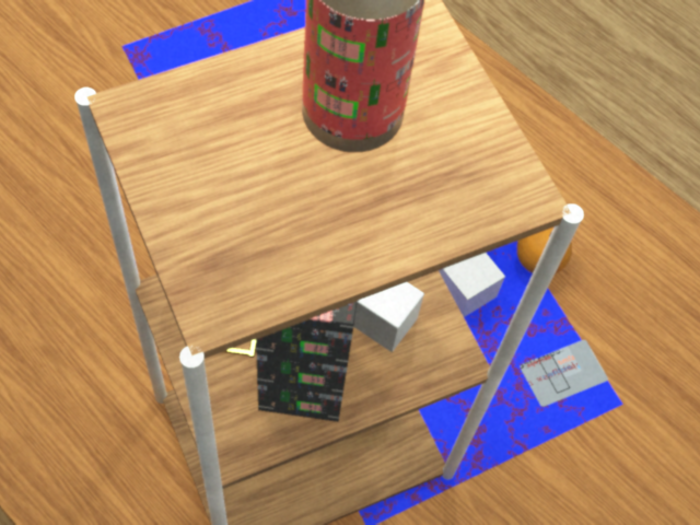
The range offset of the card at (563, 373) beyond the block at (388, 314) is 34.7 centimeters.
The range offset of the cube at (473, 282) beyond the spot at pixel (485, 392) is 27.8 centimeters.
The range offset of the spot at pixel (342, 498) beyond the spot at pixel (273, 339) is 37.9 centimeters.
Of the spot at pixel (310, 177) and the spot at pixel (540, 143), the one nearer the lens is the spot at pixel (310, 177).
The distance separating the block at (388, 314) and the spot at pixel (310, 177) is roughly 23.0 centimeters.
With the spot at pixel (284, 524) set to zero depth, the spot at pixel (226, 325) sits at -49.0 centimeters.
